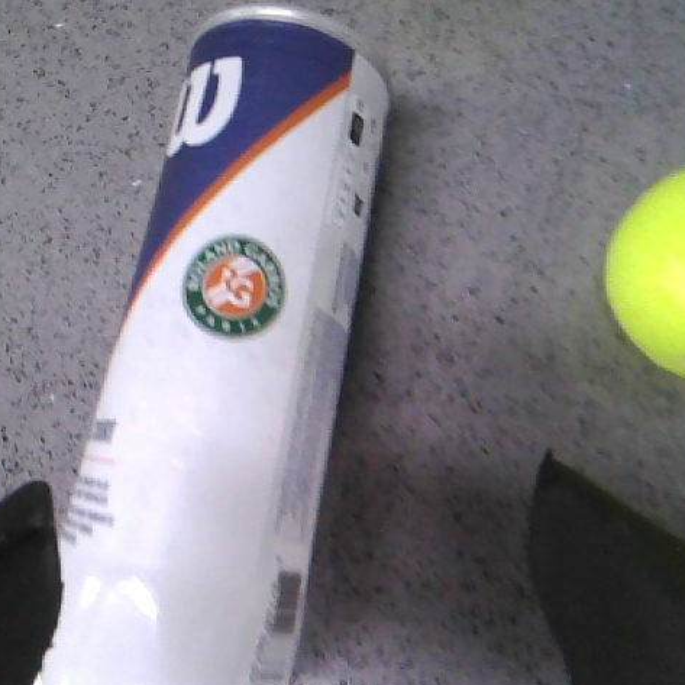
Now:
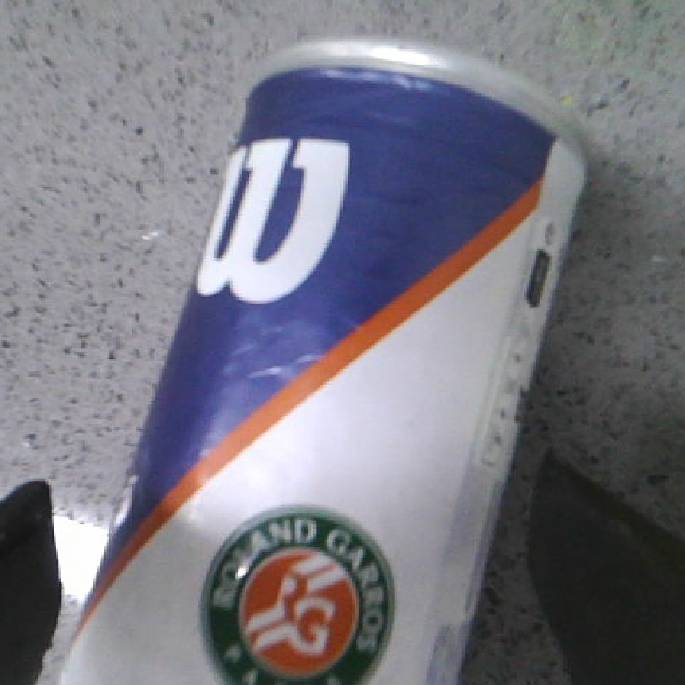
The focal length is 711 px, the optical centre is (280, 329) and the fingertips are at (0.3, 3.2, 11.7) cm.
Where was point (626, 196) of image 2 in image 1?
[439, 124]
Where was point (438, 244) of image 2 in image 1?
[293, 100]
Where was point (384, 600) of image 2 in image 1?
[280, 281]
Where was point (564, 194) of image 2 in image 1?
[370, 90]
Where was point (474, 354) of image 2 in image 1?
[319, 161]
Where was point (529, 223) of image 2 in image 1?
[345, 95]
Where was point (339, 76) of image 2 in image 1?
[236, 25]
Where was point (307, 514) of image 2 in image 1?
[233, 238]
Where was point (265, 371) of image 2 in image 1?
[205, 176]
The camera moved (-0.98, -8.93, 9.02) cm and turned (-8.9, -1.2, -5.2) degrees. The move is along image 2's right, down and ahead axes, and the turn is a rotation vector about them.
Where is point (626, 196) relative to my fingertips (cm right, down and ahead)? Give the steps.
In image 1: (439, 124)
Lens distortion: small
Without the rotation = (439, 124) rotated by (8.9, 1.2, 5.2) degrees = (489, 14)
Shift in y = 14 − 196 = -182 px
Pixels from centre = 14 − 329 = -315 px
Depth = (focal length × move down − pixels from centre × move ahead) / shift = (711 × (-8.93) − (-315) × 9.02) / (-182) = (-6349.23 − (-2841.3)) / (-182) = -3507.93 / (-182) = 19.3 cm
Right of the camera = (x − centre x) × depth / focal length = (626 − 280) × 19.3 / 711 = 9.4 cm
Down from the camera = (y − centre y) × depth / focal length = (196 − 329) × 19.3 / 711 = -3.6 cm
From the fingertips = (right, down, depth) − fingertips = (9.4, -3.6, 19.3) − (0.3, 3.2, 11.7) = (9.1, -6.8, 7.6) cm
Between the fingers? no
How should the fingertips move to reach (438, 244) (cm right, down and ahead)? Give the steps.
In image 1: (293, 100)
Lens distortion: small
Without the rotation = (293, 100) rotated by (8.9, 1.2, 5.2) degrees = (337, -27)
Shift in y = -27 − 244 = -271 px
Pixels from centre = -27 − 329 = -356 px
Depth = (focal length × move down − pixels from centre × move ahead) / shift = (711 × (-8.93) − (-356) × 9.02) / (-271) = (-6349.23 − (-3211.12)) / (-271) = -3138.11 / (-271) = 11.6 cm
Right of the camera = (x − centre x) × depth / focal length = (438 − 280) × 11.6 / 711 = 2.6 cm
Down from the camera = (y − centre y) × depth / focal length = (244 − 329) × 11.6 / 711 = -1.4 cm
From the fingertips = (right, down, depth) − fingertips = (2.6, -1.4, 11.6) − (0.3, 3.2, 11.7) = (2.3, -4.6, -0.1) cm
Between the fingers? no
